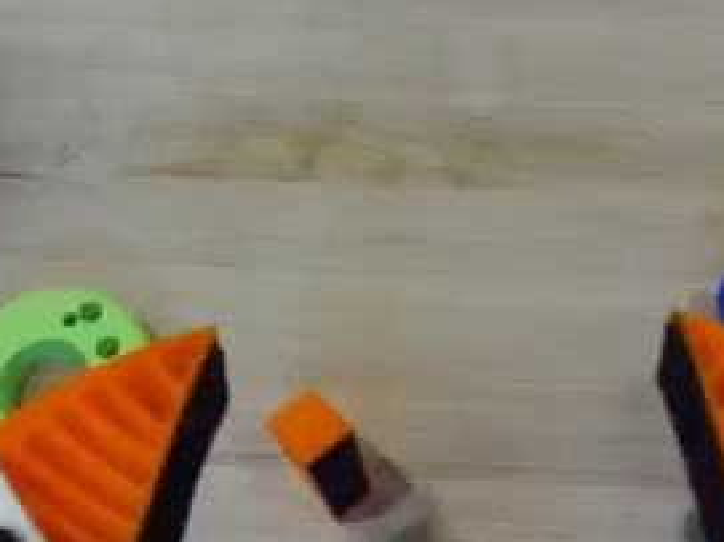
Operator: Next: the light-green disc at (x=44, y=356) or the spot at (x=474, y=20), which is closer to the camera?
Robot: The light-green disc at (x=44, y=356).
Operator: distance from camera to the spot at (x=503, y=102)? (in centimetres) Round it. Spell it out.
Robot: Forty-seven centimetres.
Operator: distance camera the spot at (x=345, y=257)
(in centimetres) Round it. Spell it out.
Robot: Forty-four centimetres.
Operator: Can you tell how far the spot at (x=466, y=511) is from the camera? (in centimetres) Round it. Spell it out.
Robot: Thirty-nine centimetres.
Operator: For this image, is the spot at (x=466, y=417) less than 20 centimetres away from the camera? Return a boolean.
Robot: False
Operator: How far does the camera sit from the spot at (x=557, y=415)? (in centimetres) Round it. Spell it out.
Robot: Forty centimetres.
